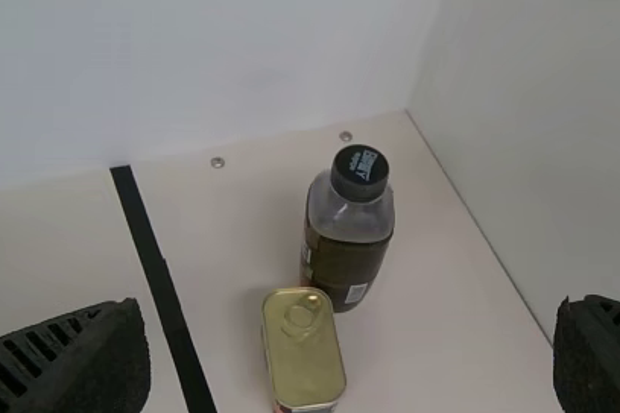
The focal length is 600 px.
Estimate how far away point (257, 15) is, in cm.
50.2
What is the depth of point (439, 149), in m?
0.654
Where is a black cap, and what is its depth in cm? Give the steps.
Pixel: (360, 170)
Opposite edges: (332, 173), (388, 173)
Size in pixels = 388 - 332 = 56 px
True size: about 3.9 cm
Distance from the camera = focal length * true size / size in pixels = 600 * 3.9 / 56 = 41.8 cm
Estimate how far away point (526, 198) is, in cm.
54.8
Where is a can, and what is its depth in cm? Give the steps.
Pixel: (304, 359)
Opposite edges: (266, 360), (339, 348)
Size in pixels = sqrt((339 - 266)^2 + (360 - 348)^2) = 74 px
True size: about 5.7 cm
Distance from the camera = focal length * true size / size in pixels = 600 * 5.7 / 74 = 46.2 cm
